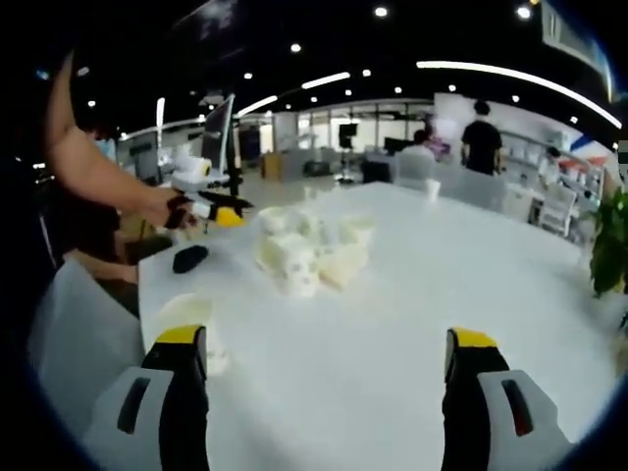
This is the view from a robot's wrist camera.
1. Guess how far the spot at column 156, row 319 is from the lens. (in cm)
Estimated at 24 centimetres.
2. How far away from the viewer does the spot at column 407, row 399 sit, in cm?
Somewhere near 15 centimetres.
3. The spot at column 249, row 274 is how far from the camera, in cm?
I'd say 37 centimetres.
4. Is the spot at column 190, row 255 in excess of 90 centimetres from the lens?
no
